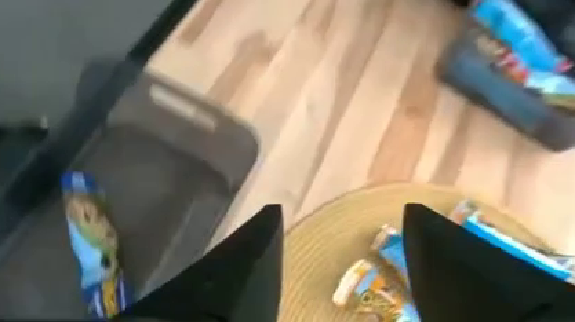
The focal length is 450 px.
(1) Judging from the image, how far is the spot at x=479, y=196 from the spot at x=264, y=244? Answer in millimeters. Answer in JSON.
Solution: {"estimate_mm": 407}
(2) Which one is closer to the lens, the spot at x=264, y=244 or the spot at x=199, y=103, in this image? Answer in JSON.
Solution: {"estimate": "spot at x=264, y=244"}
(3) Pick the nearer of the spot at x=10, y=304 and the spot at x=479, y=196. Answer in JSON.
Solution: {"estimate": "spot at x=10, y=304"}
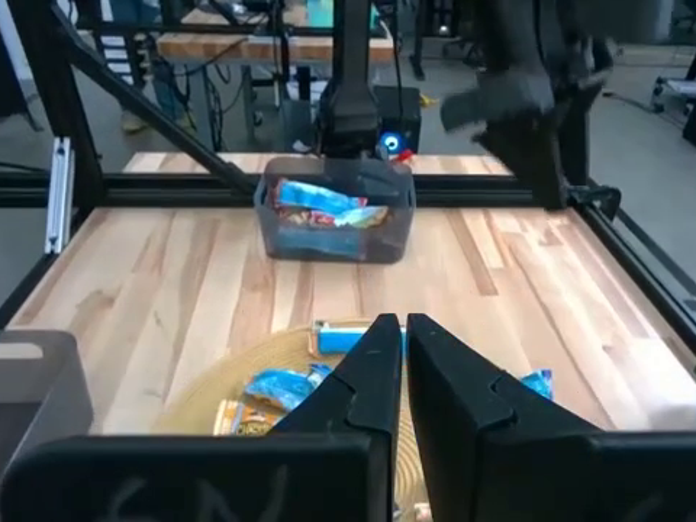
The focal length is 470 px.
(4) Judging from the image, how far is the spot at x=409, y=340 from the spot at x=435, y=36? Answer in millimeters. Answer in JSON.
Solution: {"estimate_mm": 5036}
(5) Which one is closer to the lens, the spot at x=409, y=340 or the spot at x=435, y=36, in this image? Answer in JSON.
Solution: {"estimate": "spot at x=409, y=340"}
(6) Pick the nearer of the spot at x=403, y=476 and the spot at x=434, y=293. Answer in JSON.
Solution: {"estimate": "spot at x=403, y=476"}
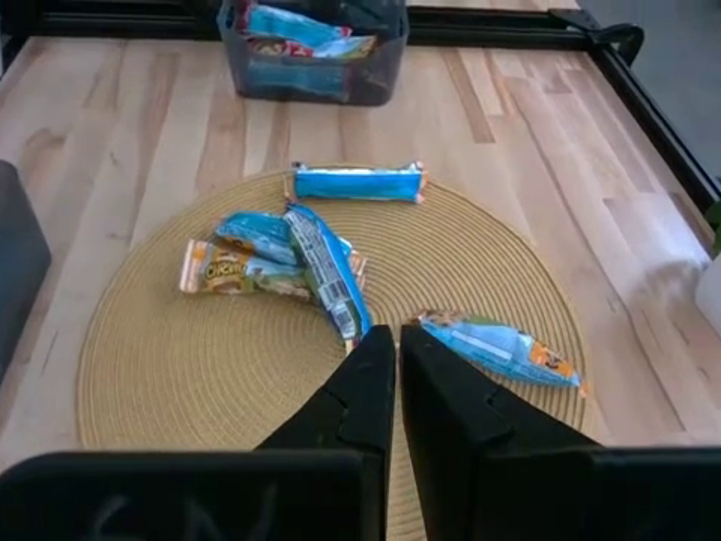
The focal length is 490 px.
(7) Judging from the image, how far is the spot at x=361, y=205 from the spot at x=711, y=316? Answer in millimeters. Answer in JSON.
Solution: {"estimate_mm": 303}
(8) Which one is closer to the lens, the spot at x=14, y=406 or the spot at x=428, y=146, in this image? Answer in JSON.
Solution: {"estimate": "spot at x=14, y=406"}
(9) Pick the nearer of the spot at x=461, y=436 and the spot at x=705, y=117. Answer in JSON.
Solution: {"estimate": "spot at x=461, y=436"}
